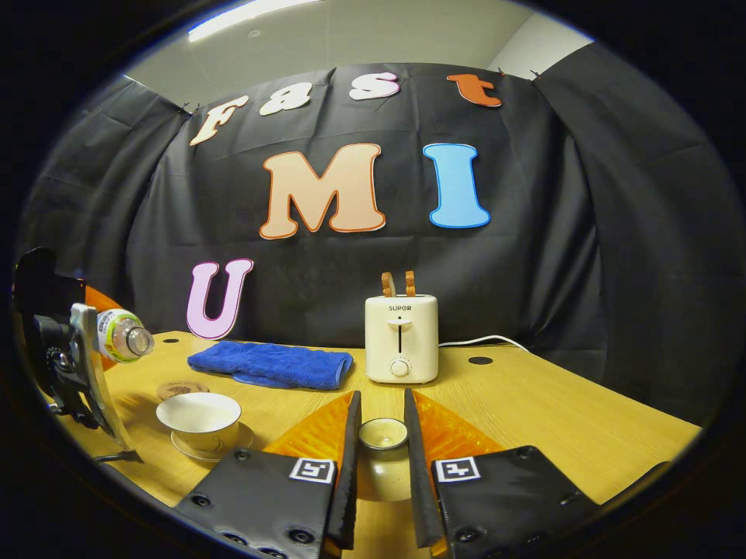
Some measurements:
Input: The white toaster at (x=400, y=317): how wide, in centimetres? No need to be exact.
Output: Approx. 13 cm.
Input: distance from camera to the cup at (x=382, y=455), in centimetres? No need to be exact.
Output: Approx. 9 cm.
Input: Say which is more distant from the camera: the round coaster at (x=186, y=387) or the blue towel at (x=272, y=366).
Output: The blue towel.
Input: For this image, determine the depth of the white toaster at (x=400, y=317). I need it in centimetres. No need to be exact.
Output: Approx. 41 cm.
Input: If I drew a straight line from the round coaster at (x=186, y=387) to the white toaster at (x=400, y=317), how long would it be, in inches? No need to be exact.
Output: Approx. 16 in.
